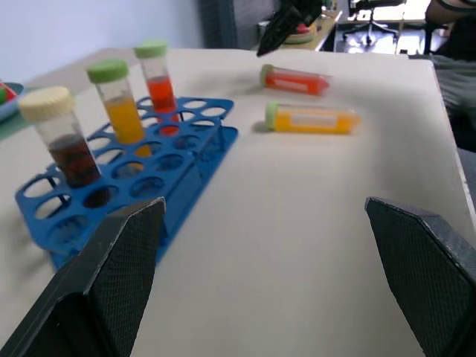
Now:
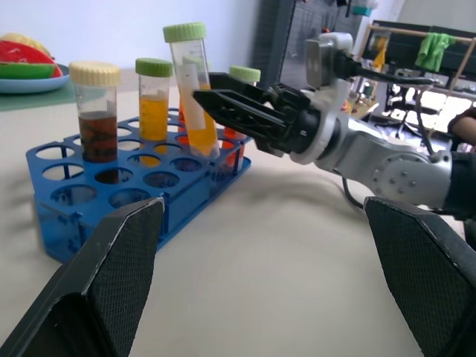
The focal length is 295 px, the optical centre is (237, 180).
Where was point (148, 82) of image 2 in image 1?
[107, 88]
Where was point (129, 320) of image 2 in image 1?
on the gripper
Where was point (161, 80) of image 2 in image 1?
[119, 82]
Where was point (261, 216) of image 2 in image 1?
[260, 181]
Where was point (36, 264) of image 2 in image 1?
hidden
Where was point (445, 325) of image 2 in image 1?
on the gripper
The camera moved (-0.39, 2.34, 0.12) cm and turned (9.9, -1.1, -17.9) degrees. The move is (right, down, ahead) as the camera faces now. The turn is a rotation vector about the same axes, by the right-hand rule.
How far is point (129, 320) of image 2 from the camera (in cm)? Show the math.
In image 1: it moves with the camera, so can't triangulate
Depth ≈ 7.2 cm
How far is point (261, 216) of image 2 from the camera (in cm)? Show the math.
In image 1: (260, 181)
Lens distortion: small
Corrected for the turn = (260, 181) rotated by (-9.9, 1.1, 17.9) degrees = (257, 240)
Disparity in y = 240 - 216 = 24 px
Pixels from centre = 240 - 180 = 60 px
Depth = (focal length * move down - pixels from centre * move ahead) / disparity = (295 * 2.34 - 60 * 0.12) / 24 = (690.3 - 7.2) / 24 = 683.1 / 24 = 28.5 cm
